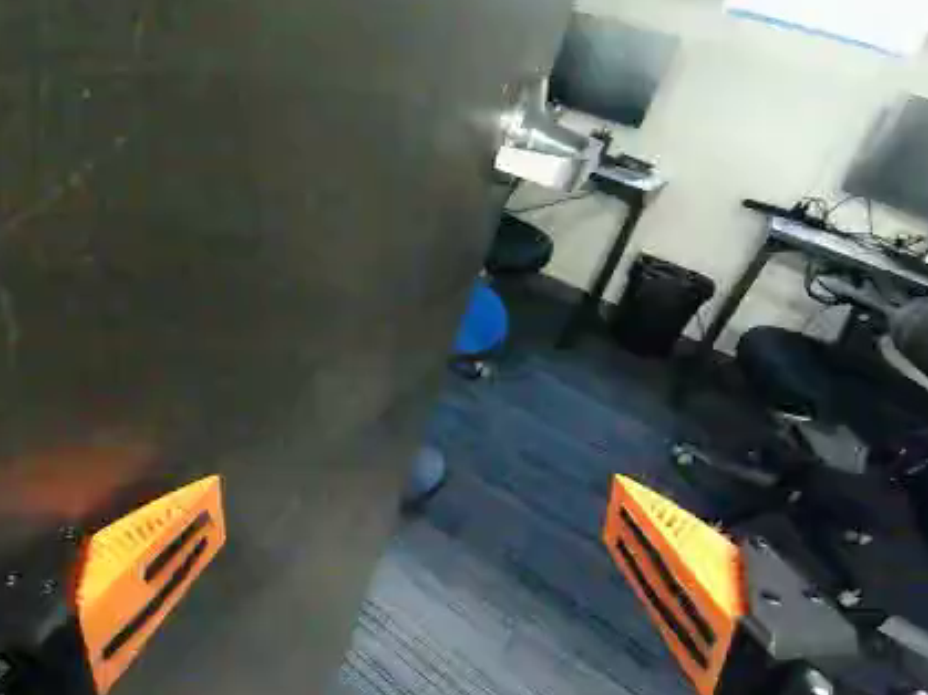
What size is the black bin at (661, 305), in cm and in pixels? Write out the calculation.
True size: about 45.0 cm
Edge pixels: (643, 354), (677, 263)
Size in the image = sqrt((677 - 643)^2 + (354 - 263)^2) = 97 px
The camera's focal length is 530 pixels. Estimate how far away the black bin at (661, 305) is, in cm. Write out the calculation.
Distance from the camera = focal length * true size / size in the image = 530 * 45.0 / 97 = 245.9 cm
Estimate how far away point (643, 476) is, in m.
1.753
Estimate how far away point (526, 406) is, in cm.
195.3
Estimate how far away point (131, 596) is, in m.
0.140
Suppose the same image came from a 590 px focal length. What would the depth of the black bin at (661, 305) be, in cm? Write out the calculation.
Distance from the camera = focal length * true size / size in the image = 590 * 45.0 / 97 = 273.7 cm
